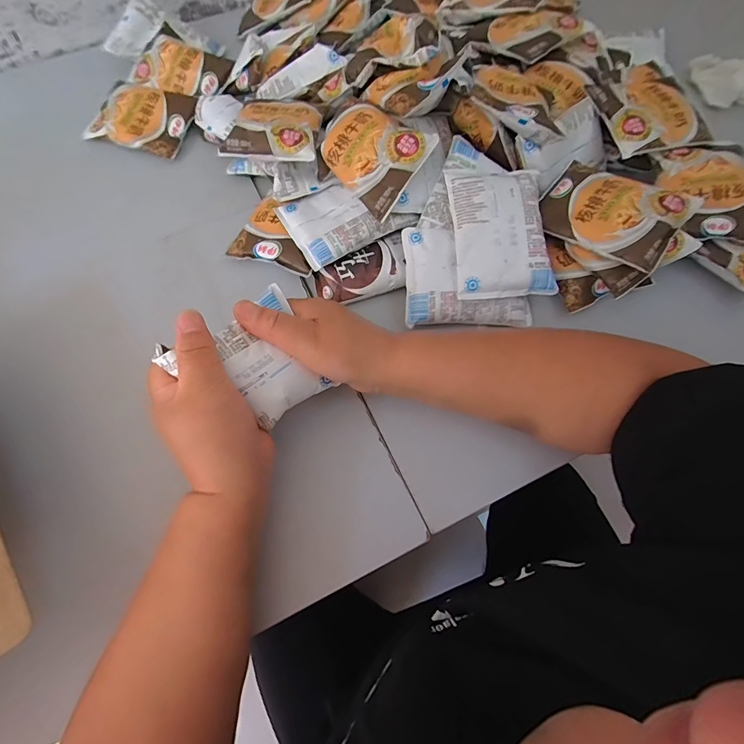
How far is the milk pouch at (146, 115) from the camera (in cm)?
49.9
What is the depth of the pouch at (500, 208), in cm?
38.8
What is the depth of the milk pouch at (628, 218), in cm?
38.8
